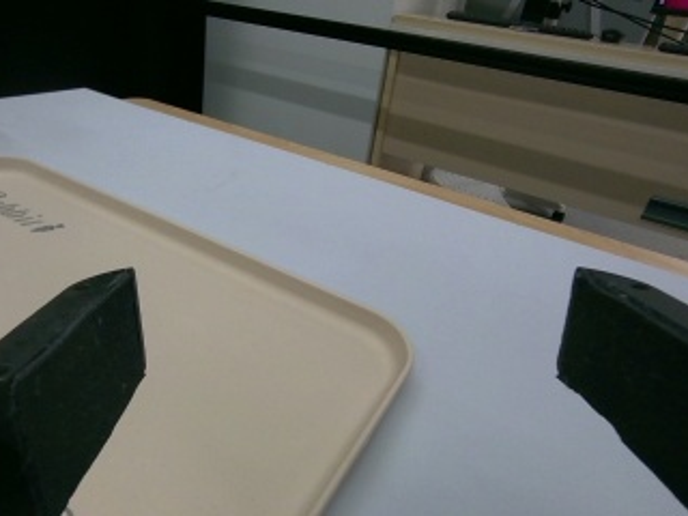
- Is pixel <600, 259> at a shallower depth than pixel <241, 392>? Write 1 for yes and 0 for no.
- 0
- In this picture, how far from the camera is pixel <540, 330>?
- 0.290 m
- For this photo, is pixel <592, 56> or pixel <435, 353> closer to the camera?
- pixel <435, 353>
